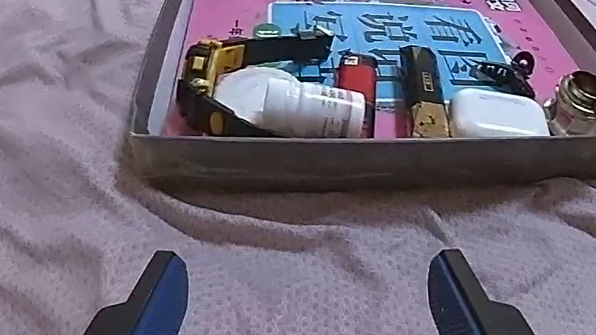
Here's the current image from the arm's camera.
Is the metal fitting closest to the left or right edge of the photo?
Right.
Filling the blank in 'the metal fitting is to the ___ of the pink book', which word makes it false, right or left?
Left.
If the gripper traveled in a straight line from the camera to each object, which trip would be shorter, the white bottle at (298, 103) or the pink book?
The white bottle.
